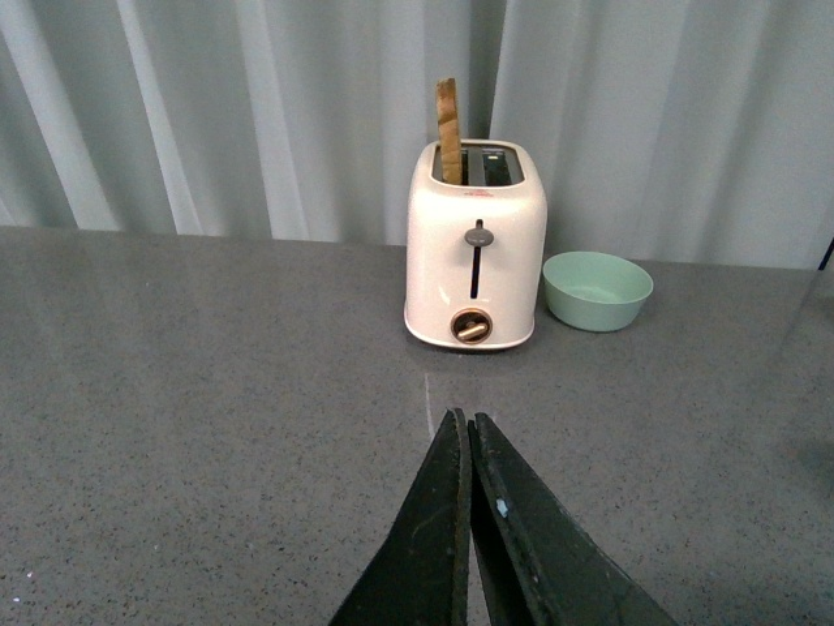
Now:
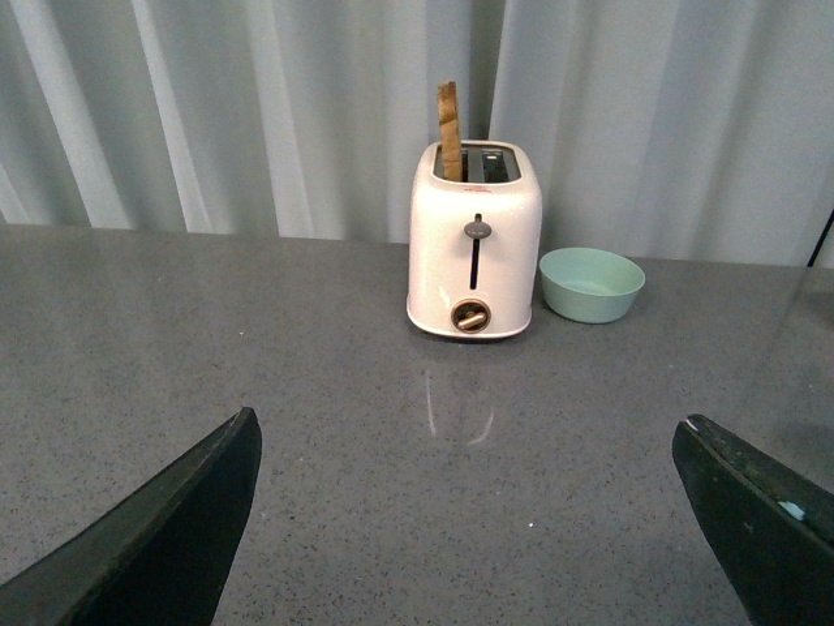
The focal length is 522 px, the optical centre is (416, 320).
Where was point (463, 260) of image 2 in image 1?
[463, 268]
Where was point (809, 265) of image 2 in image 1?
[821, 268]
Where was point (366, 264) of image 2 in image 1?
[362, 267]
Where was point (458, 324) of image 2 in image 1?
[457, 334]
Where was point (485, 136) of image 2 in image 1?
[486, 134]
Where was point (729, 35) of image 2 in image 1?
[742, 29]
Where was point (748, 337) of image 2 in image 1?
[761, 346]
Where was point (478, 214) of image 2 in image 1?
[480, 220]
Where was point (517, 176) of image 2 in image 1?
[520, 179]
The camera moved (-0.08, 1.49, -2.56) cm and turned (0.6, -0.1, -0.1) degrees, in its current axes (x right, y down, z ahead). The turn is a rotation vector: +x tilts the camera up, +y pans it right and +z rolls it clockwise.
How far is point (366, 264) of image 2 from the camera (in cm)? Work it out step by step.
Match in image 1: (362, 267)
Lens distortion: small
With the camera's turn undone = (362, 267) rotated by (-0.6, 0.1, 0.1) degrees = (363, 272)
Shift in y = 272 - 264 = 8 px, too small to triangulate
Estimated depth ≈ 72.9 cm
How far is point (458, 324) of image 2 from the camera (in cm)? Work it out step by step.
Match in image 1: (457, 334)
Lens distortion: small
With the camera's turn undone = (457, 334) rotated by (-0.6, 0.1, 0.1) degrees = (458, 340)
Shift in y = 340 - 324 = 16 px
Pixels from centre = 340 - 320 = 20 px
Depth = (focal length * move down - pixels from centre * move ahead) / shift = (522 * 1.49 - 20 * (-2.56)) / 16 = (777.78 - (-51.2)) / 16 = 828.98 / 16 = 51.8 cm
